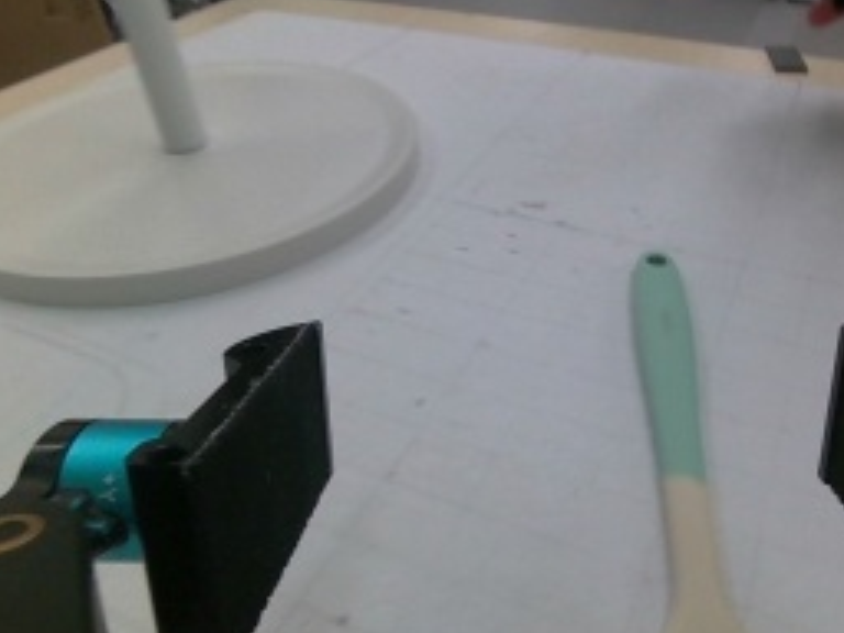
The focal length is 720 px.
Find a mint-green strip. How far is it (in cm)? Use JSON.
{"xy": [664, 347], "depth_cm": 22.2}
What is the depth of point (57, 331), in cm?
24.1
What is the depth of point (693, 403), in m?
0.20
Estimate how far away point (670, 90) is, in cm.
39.3
